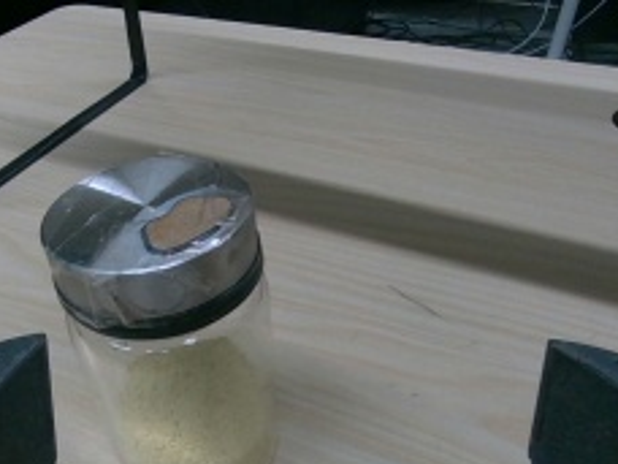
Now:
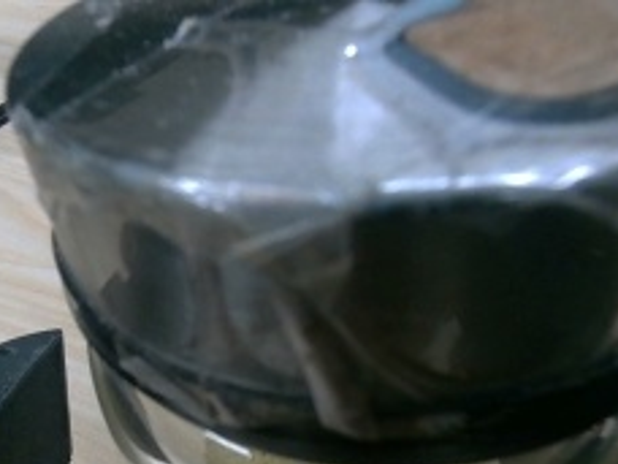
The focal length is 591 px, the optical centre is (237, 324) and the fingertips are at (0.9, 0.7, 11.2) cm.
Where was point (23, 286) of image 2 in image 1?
[23, 300]
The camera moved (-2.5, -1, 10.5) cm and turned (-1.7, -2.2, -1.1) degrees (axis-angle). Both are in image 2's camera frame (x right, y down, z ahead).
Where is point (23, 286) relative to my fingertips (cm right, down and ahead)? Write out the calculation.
In image 1: (23, 300)
Lens distortion: small
Without the rotation = (23, 300) rotated by (1.7, 2.2, 1.1) degrees = (49, 279)
Shift in x = 49 - 23 = 26 px
Pixels from centre = 49 - 237 = -188 px
Depth = (focal length * move right - pixels from centre * move ahead) / shift = (591 * (-2.5) - (-188) * 10.5) / 26 = (-1477.5 - (-1974)) / 26 = 496.5 / 26 = 19.1 cm
Right of the camera = (x - centre x) * depth / focal length = (23 - 237) * 19.1 / 591 = -6.9 cm
Down from the camera = (y - centre y) * depth / focal length = (286 - 324) * 19.1 / 591 = -1.2 cm
Offset = (right, down, depth) - fingertips = (-6.9, -1.2, 19.1) - (0.9, 0.7, 11.2) = (-7.8, -1.9, 7.9) cm
Is that point where the fingertips would close? no
